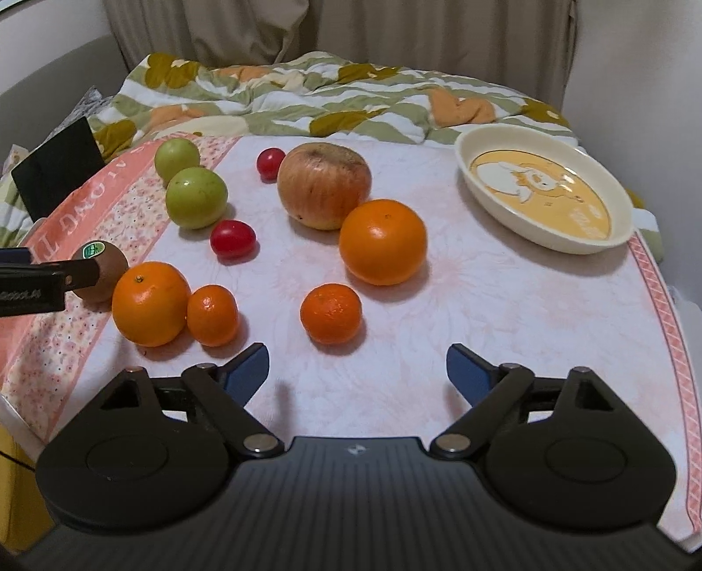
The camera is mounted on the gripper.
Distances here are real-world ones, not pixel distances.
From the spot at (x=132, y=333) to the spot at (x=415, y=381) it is 7 inches.
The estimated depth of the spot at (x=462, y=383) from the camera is 5 inches.
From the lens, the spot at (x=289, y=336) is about 8 inches away.
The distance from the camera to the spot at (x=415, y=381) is 7 inches.
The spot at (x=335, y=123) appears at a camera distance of 29 inches.
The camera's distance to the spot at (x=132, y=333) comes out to 7 inches.
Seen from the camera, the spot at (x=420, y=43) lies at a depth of 44 inches.
